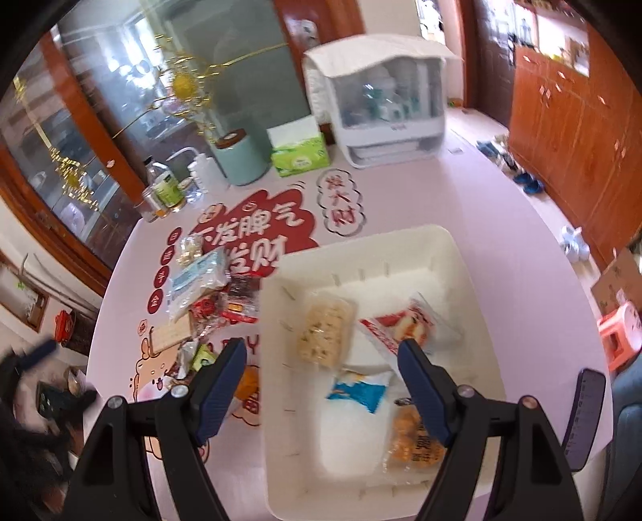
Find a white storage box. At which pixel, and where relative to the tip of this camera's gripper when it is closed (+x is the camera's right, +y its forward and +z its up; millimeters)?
(381, 104), offset (120, 270, 384)

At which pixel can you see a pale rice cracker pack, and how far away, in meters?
(327, 333), 0.302 meters

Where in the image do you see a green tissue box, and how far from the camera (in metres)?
(299, 150), 0.526 metres

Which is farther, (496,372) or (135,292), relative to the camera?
(135,292)

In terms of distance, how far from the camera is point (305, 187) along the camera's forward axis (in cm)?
53.0

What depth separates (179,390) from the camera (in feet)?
0.233

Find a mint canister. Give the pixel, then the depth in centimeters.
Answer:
(240,160), 54.6 centimeters

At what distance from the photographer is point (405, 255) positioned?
32.6 cm

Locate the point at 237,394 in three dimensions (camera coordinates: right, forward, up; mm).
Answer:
(-117, 298, -164)

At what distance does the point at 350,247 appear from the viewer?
308 millimetres

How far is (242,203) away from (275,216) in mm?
125

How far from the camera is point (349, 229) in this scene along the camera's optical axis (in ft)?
1.414

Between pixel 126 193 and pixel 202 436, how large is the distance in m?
0.920

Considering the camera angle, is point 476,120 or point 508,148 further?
point 476,120

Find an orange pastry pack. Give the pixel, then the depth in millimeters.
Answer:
(413, 441), 197 millimeters

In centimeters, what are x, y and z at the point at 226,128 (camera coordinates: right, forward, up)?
(-27.2, 57.4, 42.2)

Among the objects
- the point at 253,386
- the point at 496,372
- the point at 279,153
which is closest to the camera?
the point at 496,372

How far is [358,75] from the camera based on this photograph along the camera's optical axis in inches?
13.60

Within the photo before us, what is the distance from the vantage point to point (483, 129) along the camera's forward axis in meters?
1.778

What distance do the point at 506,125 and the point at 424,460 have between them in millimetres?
3067

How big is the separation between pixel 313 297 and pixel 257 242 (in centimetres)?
18.1

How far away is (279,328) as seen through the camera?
1.001 feet

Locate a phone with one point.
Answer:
(582, 417)
